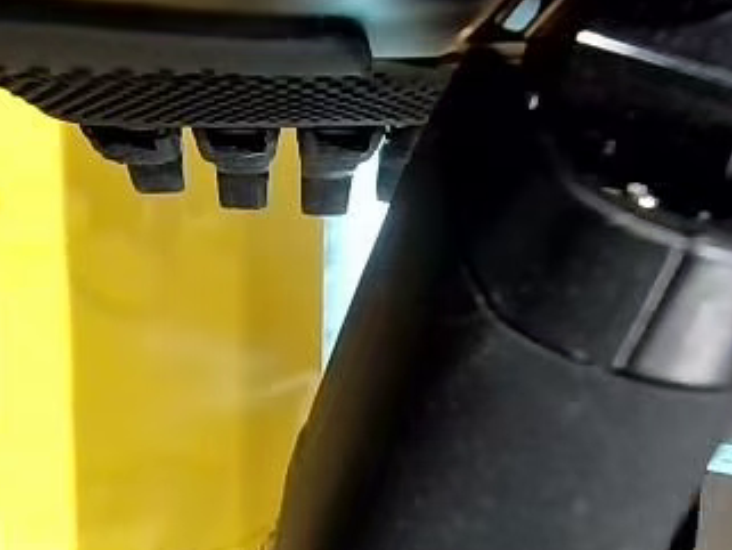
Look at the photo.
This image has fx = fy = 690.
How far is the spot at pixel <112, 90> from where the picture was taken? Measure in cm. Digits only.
9
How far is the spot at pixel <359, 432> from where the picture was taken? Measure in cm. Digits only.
8
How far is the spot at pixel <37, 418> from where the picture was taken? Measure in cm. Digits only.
54
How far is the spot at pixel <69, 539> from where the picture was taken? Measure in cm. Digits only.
57
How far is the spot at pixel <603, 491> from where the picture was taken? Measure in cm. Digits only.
7
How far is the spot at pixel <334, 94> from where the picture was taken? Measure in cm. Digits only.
8
